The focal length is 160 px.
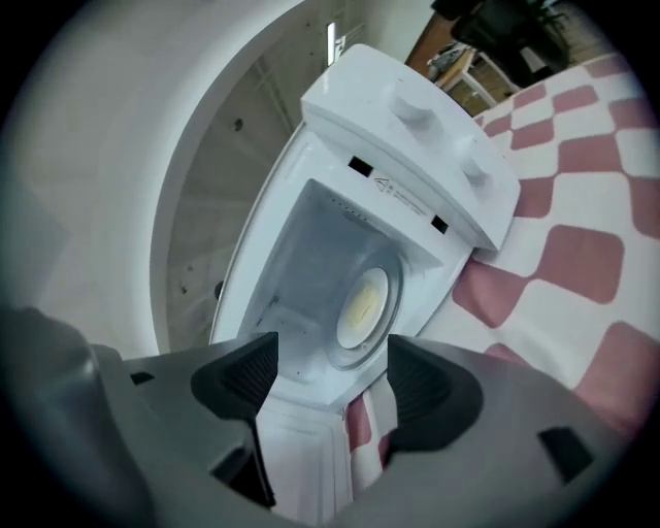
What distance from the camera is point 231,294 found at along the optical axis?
15.4 cm

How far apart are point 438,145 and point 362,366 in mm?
276

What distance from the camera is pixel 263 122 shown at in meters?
2.297

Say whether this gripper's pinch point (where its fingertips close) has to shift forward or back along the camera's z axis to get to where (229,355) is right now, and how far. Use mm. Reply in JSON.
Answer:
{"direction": "back", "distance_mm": 56}

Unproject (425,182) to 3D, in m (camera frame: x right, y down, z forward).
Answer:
(0.081, -0.067, 0.113)

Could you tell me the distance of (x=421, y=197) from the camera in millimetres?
135

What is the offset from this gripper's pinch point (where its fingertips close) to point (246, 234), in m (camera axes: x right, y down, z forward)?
(-0.075, -0.079, 0.034)

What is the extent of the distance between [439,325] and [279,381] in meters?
0.256

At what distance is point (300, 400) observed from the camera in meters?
0.199

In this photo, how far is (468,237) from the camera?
0.467 feet

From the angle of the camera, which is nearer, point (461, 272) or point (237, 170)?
point (461, 272)

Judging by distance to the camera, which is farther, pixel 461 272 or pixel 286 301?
pixel 286 301

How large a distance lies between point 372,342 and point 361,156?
23.2 cm

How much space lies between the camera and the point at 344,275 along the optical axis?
43.2 centimetres

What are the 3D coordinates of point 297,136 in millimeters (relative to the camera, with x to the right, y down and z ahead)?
(-31, -116, 121)

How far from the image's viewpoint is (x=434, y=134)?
0.308ft

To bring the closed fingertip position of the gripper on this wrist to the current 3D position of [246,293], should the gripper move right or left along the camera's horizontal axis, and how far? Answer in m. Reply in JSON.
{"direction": "left", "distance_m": 0.084}

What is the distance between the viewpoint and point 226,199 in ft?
7.888

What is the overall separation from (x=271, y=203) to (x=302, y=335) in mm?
347

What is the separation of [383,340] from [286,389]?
0.568 ft

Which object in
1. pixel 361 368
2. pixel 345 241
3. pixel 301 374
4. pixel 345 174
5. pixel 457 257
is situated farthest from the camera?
pixel 345 241

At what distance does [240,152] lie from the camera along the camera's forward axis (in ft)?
7.393

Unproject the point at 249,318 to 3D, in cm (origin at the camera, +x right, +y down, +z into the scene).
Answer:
(-10.5, 7.3, 17.9)

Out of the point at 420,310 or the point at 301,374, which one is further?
the point at 301,374

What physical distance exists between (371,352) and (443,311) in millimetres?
113

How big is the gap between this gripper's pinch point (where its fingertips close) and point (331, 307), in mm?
343

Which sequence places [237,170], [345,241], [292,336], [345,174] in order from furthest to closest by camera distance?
[237,170], [345,241], [292,336], [345,174]
